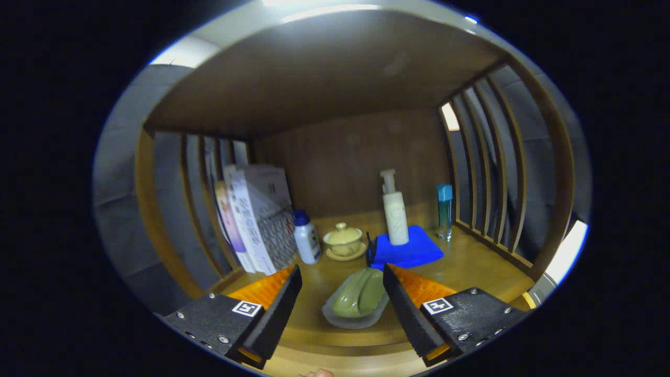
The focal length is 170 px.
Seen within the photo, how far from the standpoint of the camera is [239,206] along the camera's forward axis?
27.1 cm

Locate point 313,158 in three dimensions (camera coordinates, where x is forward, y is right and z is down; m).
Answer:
(0.422, -0.067, -0.108)

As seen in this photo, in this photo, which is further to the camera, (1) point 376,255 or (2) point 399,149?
(2) point 399,149

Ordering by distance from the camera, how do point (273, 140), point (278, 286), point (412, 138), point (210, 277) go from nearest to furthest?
point (278, 286)
point (210, 277)
point (412, 138)
point (273, 140)

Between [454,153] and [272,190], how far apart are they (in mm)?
428

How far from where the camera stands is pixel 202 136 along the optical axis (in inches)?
9.66

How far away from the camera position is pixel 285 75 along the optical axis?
15.8 cm

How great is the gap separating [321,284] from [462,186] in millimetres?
396

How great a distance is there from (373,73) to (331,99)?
10.9 cm

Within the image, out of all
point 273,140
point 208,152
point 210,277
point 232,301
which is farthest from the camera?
point 273,140

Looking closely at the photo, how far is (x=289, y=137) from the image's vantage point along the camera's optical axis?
0.419 metres

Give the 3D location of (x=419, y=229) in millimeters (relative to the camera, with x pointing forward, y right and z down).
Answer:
(383, 196, 95)

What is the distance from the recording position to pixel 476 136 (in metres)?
0.220

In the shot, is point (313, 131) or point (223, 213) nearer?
point (223, 213)

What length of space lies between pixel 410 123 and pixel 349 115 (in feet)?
0.507

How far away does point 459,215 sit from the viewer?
36.9 centimetres

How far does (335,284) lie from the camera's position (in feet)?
0.842

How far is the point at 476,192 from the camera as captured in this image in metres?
0.274

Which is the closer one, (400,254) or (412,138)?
(400,254)

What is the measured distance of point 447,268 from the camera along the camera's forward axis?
22.7 cm

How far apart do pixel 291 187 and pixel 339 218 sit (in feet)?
0.522

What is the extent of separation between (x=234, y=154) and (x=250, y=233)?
236 millimetres

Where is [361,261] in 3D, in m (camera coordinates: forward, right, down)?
(0.322, 0.045, 0.152)
